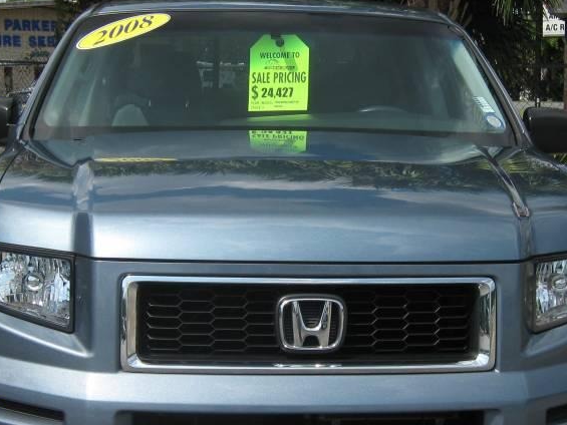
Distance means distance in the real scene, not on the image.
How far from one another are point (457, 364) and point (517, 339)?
17cm

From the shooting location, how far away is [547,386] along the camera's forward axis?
2.91 m

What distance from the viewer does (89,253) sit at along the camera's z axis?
2.87 m

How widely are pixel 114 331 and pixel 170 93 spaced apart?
63.0 inches

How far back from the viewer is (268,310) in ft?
9.45

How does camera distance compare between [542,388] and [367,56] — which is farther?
[367,56]

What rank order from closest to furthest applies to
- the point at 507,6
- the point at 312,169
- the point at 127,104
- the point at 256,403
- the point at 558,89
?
the point at 256,403 < the point at 312,169 < the point at 127,104 < the point at 507,6 < the point at 558,89

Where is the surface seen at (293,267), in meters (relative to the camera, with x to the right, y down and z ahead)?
(0.03, 0.14, 2.84)

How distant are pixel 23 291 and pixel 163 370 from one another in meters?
0.47

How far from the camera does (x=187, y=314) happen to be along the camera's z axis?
2.88m

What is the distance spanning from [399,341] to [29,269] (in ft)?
3.24

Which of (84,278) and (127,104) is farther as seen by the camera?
(127,104)

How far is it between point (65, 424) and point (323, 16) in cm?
231

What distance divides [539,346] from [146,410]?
3.38 feet

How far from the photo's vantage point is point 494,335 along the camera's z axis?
9.51ft

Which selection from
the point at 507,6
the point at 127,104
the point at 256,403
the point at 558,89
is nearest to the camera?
the point at 256,403

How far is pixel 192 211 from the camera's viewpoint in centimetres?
292

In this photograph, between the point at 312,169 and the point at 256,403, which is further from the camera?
the point at 312,169

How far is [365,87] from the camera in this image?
4.35m

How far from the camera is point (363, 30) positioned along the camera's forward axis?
4548 mm

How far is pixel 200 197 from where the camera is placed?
119 inches

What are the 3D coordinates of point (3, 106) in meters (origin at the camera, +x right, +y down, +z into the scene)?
(-1.07, -0.40, 4.39)

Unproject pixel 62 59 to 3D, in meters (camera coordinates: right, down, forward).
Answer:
(-0.85, -0.59, 4.46)
